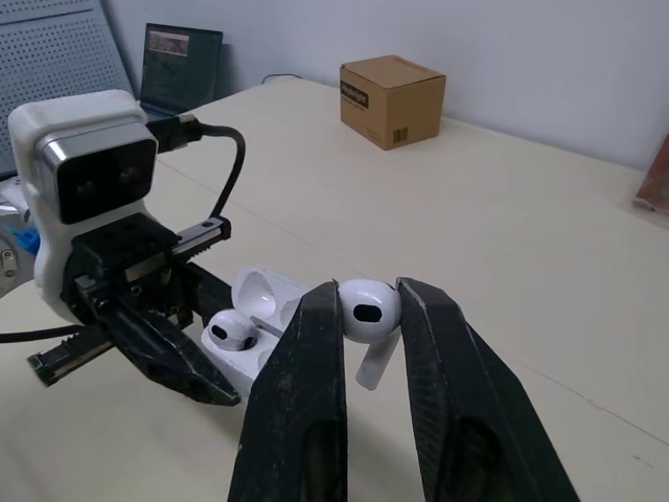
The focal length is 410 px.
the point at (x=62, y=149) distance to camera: 15.4 cm
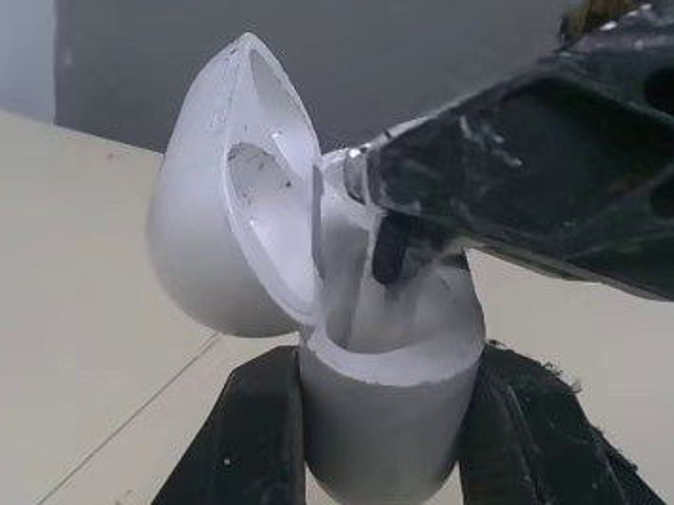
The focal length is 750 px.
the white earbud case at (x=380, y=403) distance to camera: 7.6 cm
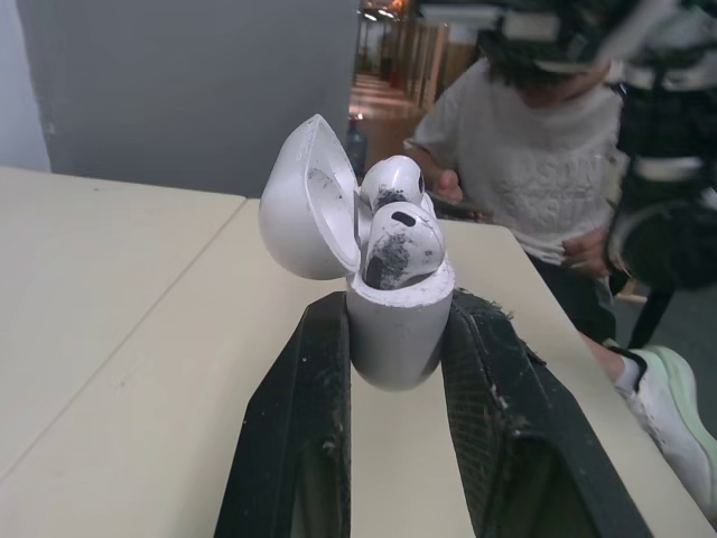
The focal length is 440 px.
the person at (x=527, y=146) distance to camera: 92.3 cm
